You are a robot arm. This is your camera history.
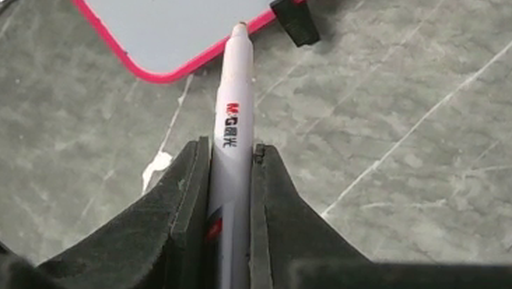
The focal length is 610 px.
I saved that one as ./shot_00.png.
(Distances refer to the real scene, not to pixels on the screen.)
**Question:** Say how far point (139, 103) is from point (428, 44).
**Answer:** 200mm

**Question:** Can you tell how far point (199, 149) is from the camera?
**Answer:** 131mm

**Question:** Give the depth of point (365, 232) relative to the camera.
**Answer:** 345mm

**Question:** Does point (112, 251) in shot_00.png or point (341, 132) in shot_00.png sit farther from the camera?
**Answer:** point (341, 132) in shot_00.png

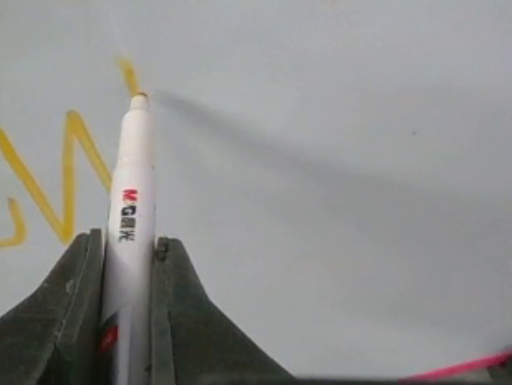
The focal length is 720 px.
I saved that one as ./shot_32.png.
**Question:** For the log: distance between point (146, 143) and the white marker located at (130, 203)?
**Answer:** 22mm

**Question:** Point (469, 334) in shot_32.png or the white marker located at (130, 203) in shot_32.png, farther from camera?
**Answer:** point (469, 334) in shot_32.png

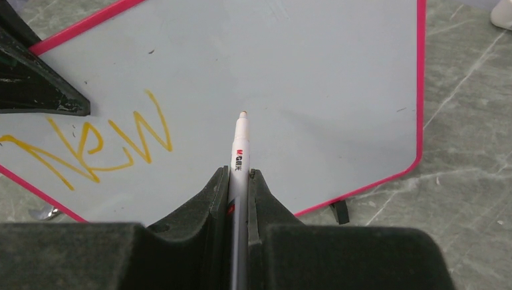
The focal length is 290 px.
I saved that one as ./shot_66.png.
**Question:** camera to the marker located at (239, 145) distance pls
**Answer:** 150mm

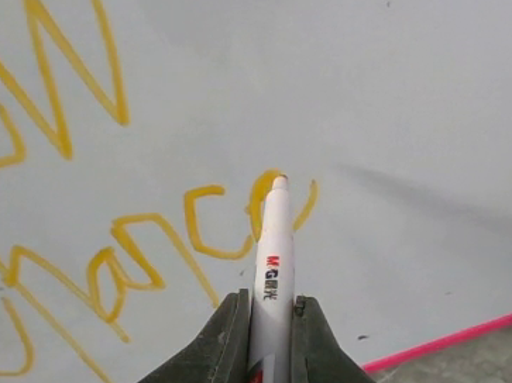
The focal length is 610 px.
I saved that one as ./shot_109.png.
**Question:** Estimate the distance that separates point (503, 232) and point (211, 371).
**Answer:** 184mm

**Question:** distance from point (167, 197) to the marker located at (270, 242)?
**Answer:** 71mm

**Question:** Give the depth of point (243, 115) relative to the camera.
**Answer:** 199mm

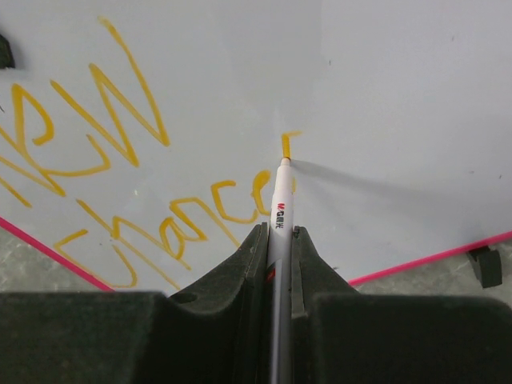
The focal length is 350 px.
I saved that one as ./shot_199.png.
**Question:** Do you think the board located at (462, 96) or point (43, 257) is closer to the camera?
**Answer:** the board located at (462, 96)

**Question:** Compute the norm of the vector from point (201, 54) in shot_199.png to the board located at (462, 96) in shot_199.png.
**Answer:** 123mm

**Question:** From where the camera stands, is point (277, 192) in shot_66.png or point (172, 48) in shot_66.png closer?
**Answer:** point (172, 48) in shot_66.png

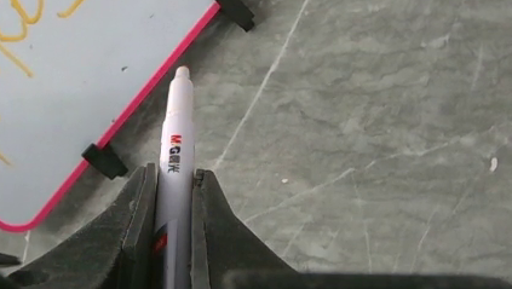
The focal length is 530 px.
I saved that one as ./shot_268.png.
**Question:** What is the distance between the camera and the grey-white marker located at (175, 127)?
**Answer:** 151mm

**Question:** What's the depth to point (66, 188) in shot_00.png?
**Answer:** 450mm

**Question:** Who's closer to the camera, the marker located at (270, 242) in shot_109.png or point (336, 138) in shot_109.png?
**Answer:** the marker located at (270, 242) in shot_109.png

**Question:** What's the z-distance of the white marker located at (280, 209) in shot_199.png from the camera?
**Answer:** 145mm

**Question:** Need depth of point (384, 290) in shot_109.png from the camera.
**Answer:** 247mm

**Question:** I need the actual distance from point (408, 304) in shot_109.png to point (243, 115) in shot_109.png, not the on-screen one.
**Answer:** 114mm

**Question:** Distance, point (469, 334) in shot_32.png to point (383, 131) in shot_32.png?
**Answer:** 138mm

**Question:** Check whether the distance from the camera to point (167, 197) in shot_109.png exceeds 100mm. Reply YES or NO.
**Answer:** YES

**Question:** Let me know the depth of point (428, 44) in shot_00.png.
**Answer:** 327mm

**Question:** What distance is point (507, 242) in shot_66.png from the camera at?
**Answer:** 333mm

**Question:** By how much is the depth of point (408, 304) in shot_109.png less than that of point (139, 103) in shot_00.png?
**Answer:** 165mm

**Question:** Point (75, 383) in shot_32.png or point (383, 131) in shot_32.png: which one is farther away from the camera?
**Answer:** point (383, 131) in shot_32.png

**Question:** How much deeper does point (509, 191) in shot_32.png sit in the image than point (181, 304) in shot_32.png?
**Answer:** 154mm

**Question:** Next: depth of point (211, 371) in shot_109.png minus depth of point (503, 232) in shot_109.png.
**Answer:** -150mm

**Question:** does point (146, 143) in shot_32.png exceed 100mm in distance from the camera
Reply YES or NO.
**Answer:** YES

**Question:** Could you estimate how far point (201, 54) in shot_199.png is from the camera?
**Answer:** 151mm

